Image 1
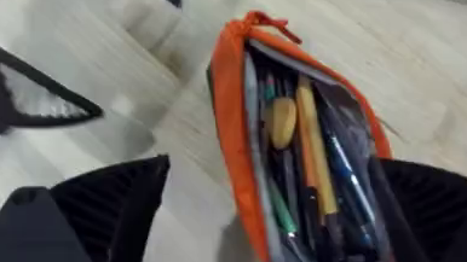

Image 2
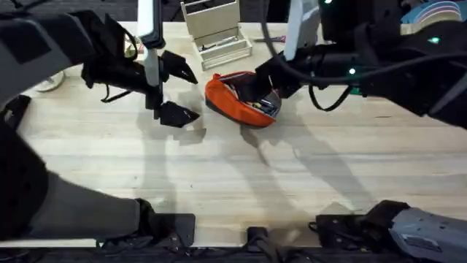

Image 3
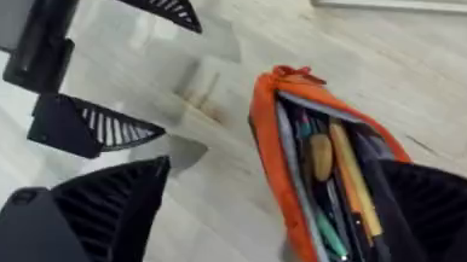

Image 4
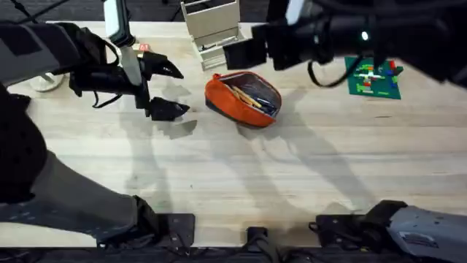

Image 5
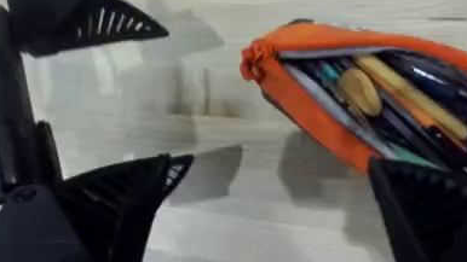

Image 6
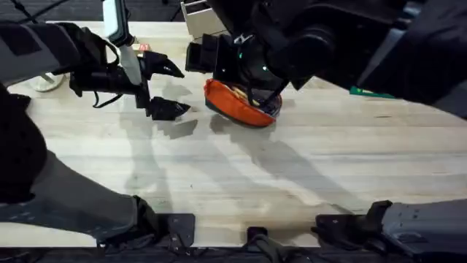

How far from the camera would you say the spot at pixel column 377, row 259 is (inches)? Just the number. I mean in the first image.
12.6
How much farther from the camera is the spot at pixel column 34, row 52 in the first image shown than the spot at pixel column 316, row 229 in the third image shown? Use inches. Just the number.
4.4
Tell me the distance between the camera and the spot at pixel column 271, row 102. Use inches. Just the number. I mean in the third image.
14.2
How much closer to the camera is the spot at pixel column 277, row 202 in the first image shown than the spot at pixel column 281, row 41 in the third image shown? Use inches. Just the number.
5.3
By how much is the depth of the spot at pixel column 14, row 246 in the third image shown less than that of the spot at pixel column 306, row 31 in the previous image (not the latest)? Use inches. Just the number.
8.8
